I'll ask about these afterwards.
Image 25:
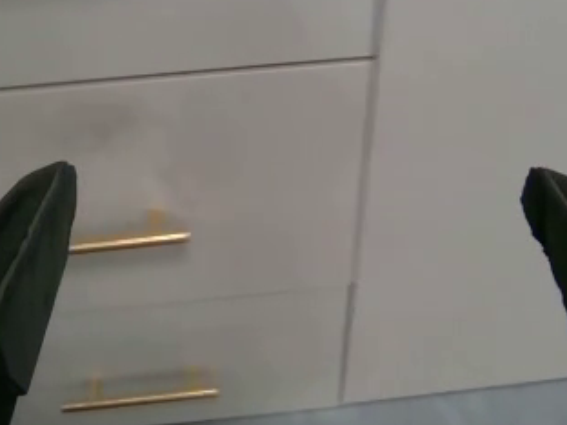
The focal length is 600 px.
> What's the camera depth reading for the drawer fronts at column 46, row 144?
approximately 41.0 centimeters
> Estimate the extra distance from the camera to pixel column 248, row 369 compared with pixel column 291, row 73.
approximately 29.0 centimeters
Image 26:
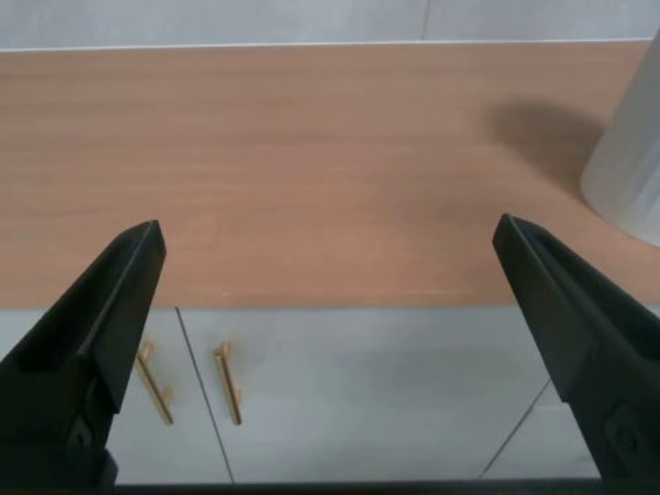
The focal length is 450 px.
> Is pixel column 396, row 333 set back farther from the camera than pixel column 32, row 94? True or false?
false
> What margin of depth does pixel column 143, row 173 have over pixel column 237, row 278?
approximately 11.0 centimeters
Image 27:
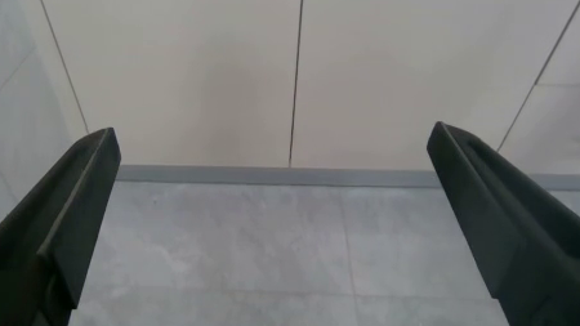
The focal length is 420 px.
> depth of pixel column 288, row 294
approximately 84.5 centimeters
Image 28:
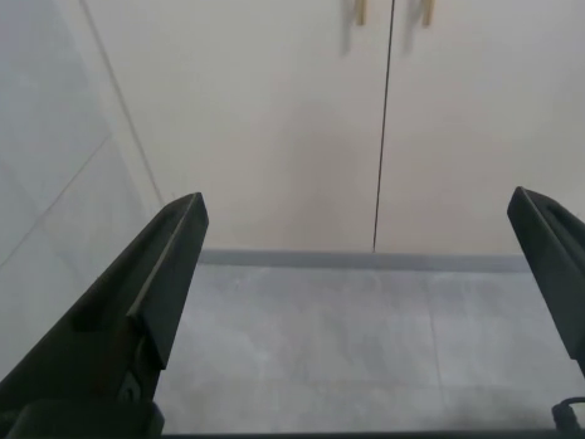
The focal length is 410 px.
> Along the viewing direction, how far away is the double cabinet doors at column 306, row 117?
approximately 65.0 centimeters
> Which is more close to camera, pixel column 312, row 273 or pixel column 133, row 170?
pixel column 133, row 170
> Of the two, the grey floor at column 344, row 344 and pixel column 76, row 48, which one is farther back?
the grey floor at column 344, row 344
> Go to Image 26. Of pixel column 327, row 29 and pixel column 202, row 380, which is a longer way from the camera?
pixel column 327, row 29
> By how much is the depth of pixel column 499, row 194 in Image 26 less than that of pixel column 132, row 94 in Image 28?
14.8 centimeters
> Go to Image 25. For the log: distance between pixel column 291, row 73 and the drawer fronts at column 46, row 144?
approximately 17.8 centimeters
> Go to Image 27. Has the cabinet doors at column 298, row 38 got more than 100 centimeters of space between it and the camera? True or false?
false
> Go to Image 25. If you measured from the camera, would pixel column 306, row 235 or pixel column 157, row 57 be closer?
pixel column 157, row 57
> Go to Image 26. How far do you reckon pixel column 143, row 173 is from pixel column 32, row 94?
approximately 31.7 centimeters
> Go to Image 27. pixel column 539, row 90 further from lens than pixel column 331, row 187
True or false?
false
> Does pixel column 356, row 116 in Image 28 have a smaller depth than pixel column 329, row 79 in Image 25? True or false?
false
